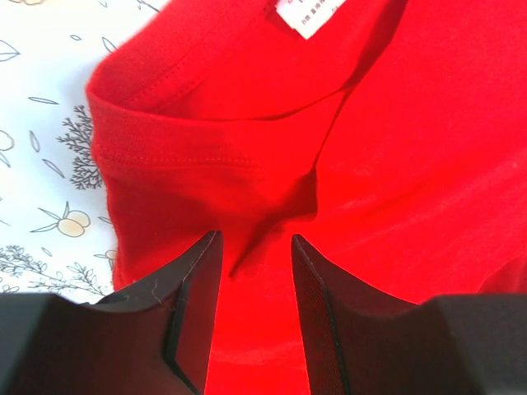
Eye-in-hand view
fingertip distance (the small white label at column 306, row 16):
92 mm
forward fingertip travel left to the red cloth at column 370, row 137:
30 mm
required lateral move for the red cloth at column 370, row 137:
right
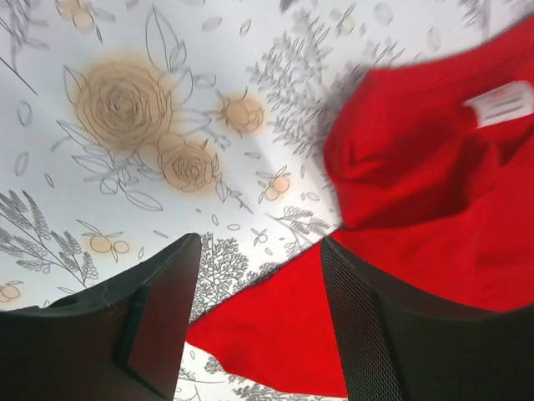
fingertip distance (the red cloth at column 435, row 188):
97 mm
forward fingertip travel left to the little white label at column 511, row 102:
61 mm
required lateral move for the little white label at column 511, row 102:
right
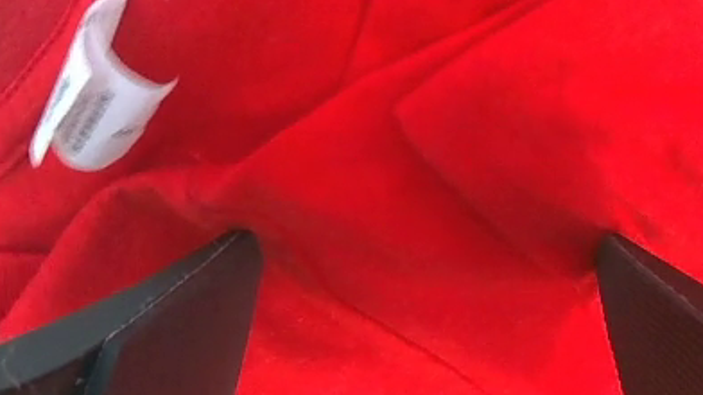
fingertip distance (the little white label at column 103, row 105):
68 mm
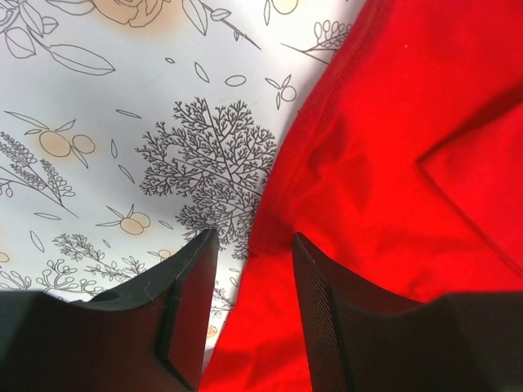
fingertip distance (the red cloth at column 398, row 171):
71 mm
